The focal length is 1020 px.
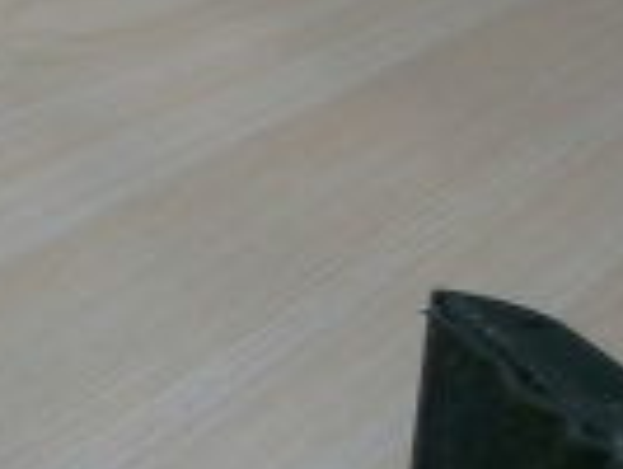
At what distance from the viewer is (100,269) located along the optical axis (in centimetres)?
20.8

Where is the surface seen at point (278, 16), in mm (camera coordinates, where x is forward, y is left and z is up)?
(304, 11, 63)

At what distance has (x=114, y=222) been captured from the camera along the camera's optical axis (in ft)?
0.72

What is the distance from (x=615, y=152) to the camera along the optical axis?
0.29 metres

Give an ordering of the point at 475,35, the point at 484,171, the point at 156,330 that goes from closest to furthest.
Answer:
1. the point at 156,330
2. the point at 484,171
3. the point at 475,35

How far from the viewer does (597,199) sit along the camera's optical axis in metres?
0.27

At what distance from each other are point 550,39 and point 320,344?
0.16m

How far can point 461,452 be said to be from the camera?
0.319ft

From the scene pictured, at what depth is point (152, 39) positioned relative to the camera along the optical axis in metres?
0.28

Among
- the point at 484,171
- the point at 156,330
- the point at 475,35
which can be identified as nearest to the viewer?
the point at 156,330

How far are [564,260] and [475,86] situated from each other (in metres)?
0.07

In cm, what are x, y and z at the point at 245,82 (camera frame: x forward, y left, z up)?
(27.5, 1.8, 4.0)

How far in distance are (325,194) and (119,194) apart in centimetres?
4.9

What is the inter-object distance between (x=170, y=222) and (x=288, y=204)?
30mm

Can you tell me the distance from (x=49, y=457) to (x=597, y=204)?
15.8cm

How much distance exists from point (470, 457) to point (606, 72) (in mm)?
246

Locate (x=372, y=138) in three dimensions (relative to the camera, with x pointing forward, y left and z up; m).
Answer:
(0.269, -0.014, 0.024)

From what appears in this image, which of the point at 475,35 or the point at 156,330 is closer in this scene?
the point at 156,330

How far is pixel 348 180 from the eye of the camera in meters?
0.25

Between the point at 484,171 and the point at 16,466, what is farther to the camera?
the point at 484,171

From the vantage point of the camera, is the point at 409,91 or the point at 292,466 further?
the point at 409,91

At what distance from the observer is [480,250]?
9.67 inches

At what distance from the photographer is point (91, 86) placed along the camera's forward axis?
0.26 m
